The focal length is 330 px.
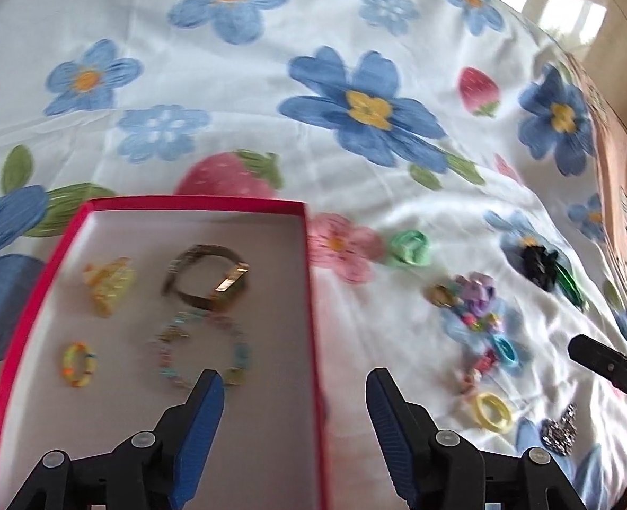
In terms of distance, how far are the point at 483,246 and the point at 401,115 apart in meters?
0.299

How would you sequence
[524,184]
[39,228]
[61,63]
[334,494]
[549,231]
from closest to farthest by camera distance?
1. [334,494]
2. [39,228]
3. [61,63]
4. [549,231]
5. [524,184]

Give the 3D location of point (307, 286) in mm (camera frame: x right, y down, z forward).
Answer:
(-5, 25, 269)

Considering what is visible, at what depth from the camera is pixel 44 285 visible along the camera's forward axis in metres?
0.211

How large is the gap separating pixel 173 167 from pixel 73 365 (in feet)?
0.844

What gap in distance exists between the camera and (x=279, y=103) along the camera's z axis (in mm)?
480

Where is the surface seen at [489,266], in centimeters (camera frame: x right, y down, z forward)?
(21.6, 0.9, 36.5)

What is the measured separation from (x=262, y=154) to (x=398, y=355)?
281mm

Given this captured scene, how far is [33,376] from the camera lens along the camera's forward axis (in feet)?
0.571

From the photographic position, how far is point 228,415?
0.199 metres

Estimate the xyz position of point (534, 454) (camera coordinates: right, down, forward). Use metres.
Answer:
(0.059, 0.049, 0.060)

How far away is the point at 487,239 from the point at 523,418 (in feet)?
0.776

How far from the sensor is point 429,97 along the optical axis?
605 millimetres

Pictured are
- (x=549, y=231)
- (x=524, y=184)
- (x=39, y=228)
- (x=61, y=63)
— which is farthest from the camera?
(x=524, y=184)

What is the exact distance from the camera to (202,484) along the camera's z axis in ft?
0.534

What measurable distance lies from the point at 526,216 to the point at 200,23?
24.77 inches

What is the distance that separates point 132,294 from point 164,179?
16.4cm

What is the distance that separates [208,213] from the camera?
0.315m

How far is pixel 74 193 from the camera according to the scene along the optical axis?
30.2 cm

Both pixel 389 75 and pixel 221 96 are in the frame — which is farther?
pixel 389 75

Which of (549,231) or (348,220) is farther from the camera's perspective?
(549,231)

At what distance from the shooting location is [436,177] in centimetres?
47.5
